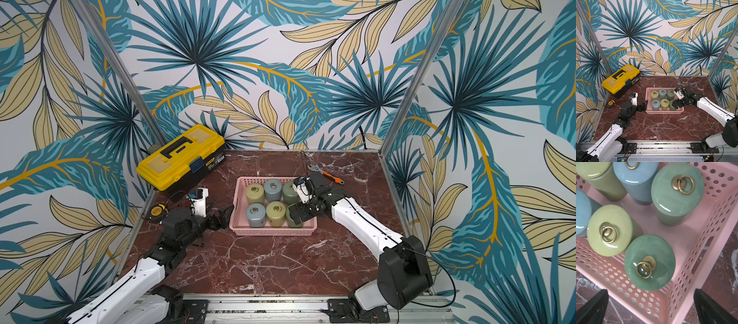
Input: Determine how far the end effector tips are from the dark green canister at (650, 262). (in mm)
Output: 39 millimetres
